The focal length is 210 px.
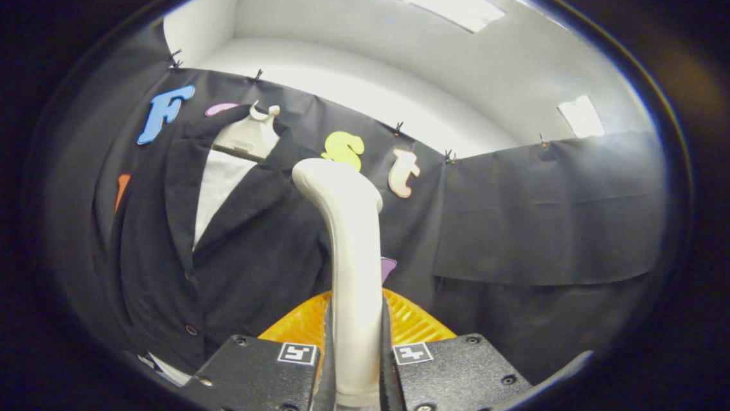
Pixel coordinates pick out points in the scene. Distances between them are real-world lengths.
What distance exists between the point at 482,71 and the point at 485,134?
2.327 feet

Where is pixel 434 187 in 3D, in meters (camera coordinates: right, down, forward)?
(0.398, -0.121, 1.168)

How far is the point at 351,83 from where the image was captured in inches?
43.72

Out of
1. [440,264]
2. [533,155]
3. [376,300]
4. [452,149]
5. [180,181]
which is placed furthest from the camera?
[452,149]

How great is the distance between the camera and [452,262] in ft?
3.167

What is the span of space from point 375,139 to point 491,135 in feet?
4.738

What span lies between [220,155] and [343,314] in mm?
355

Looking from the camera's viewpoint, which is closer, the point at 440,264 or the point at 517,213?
the point at 517,213

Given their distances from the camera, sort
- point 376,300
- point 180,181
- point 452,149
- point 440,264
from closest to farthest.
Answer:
point 376,300 < point 180,181 < point 440,264 < point 452,149

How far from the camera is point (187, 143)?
0.833ft

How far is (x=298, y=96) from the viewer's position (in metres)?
0.826

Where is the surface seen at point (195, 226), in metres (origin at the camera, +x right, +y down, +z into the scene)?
(-0.261, 0.035, 0.245)

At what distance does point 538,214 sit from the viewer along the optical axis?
65.9cm

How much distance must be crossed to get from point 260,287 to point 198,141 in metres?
0.305

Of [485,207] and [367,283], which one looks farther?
[485,207]

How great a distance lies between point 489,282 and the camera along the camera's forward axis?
0.762 metres

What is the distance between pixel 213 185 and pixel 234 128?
0.147 meters

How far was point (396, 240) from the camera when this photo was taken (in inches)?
38.83

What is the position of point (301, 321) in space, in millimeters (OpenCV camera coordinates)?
(-33, 68, 89)

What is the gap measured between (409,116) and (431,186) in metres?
0.550

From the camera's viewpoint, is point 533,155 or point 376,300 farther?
point 533,155

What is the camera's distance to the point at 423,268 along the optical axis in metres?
1.029

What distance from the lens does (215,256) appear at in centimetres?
24.5
